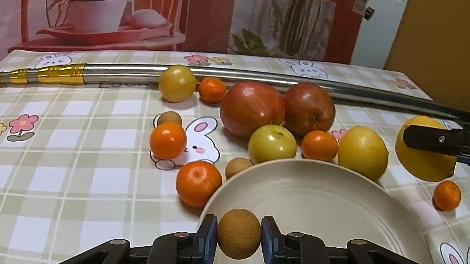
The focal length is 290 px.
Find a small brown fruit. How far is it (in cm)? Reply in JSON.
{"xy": [239, 232], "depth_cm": 13.9}
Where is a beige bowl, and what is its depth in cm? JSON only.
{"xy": [325, 201], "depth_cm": 25.9}
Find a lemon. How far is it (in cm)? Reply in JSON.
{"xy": [362, 150], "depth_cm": 27.0}
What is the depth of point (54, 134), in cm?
28.2
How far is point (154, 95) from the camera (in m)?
0.369
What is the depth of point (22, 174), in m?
0.231
